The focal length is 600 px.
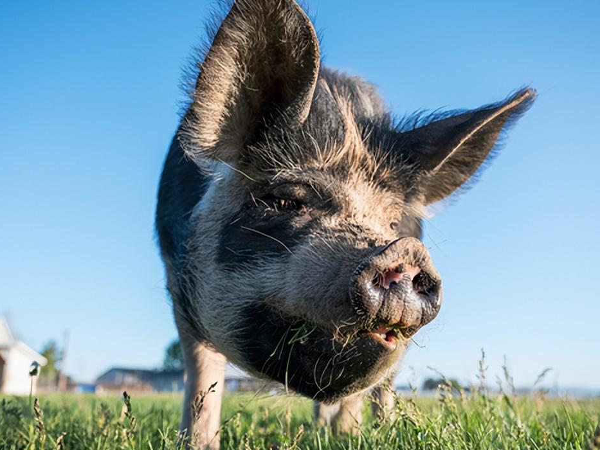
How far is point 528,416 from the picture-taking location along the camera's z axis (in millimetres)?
3650

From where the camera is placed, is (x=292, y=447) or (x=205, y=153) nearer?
(x=292, y=447)

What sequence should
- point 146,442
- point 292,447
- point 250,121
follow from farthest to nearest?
point 250,121, point 146,442, point 292,447

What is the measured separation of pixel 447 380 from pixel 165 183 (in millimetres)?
2764

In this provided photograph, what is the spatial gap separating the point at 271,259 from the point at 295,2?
130cm

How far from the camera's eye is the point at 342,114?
3579mm

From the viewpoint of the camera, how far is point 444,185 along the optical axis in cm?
425

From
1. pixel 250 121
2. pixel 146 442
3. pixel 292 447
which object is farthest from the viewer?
pixel 250 121

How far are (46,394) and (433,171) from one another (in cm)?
913

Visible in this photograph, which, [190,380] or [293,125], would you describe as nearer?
[293,125]

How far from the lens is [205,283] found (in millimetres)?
3603

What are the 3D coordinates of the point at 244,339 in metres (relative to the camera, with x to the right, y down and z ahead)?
(-0.31, 0.62, 3.30)

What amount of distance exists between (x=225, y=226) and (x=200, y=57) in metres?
0.96

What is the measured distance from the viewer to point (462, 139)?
3536 mm

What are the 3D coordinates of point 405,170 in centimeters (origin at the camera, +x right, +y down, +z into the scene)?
(63, -33, 364)

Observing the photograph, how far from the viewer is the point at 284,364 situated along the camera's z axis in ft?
9.93

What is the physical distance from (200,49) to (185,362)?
2.11 metres

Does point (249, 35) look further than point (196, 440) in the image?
Yes

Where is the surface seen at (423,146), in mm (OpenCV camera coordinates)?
(746, -476, 3666)

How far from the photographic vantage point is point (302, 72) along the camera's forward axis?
3.21 metres

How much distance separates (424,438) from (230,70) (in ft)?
6.96

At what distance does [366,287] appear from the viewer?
7.87 ft

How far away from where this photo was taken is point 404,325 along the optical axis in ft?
8.15
